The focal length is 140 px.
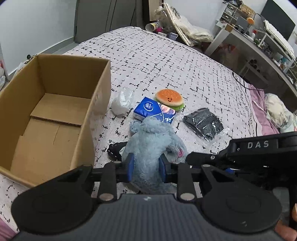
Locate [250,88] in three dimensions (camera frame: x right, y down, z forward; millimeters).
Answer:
(538, -186, 558)

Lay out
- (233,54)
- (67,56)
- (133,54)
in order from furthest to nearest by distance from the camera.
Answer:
(233,54), (133,54), (67,56)

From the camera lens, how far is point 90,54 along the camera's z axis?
1.177ft

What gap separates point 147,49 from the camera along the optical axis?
46.0 centimetres

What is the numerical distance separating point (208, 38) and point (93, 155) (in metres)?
0.89

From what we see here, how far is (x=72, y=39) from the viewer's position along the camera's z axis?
1.23 metres

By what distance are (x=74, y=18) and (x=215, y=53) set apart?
149.2 centimetres

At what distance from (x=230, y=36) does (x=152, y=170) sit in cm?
109.6

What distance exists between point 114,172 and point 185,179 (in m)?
0.04

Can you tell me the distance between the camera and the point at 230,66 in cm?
85.3

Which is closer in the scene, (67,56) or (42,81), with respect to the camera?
(67,56)

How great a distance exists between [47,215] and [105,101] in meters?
0.19

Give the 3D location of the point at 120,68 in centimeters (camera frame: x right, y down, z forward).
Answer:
(-7.3, -15.0, 34.8)

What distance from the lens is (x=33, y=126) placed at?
0.621 ft

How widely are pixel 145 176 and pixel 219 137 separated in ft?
0.70

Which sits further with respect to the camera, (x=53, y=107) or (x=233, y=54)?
(x=233, y=54)

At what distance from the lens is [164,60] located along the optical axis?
1.424 ft

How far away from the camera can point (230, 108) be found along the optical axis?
35.0 cm

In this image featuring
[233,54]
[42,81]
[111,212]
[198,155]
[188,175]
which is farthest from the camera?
[233,54]

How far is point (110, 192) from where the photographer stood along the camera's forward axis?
0.207 ft

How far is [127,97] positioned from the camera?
243 mm

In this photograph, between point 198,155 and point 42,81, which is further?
point 42,81

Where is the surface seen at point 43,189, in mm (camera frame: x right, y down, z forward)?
(-57, 36, 53)
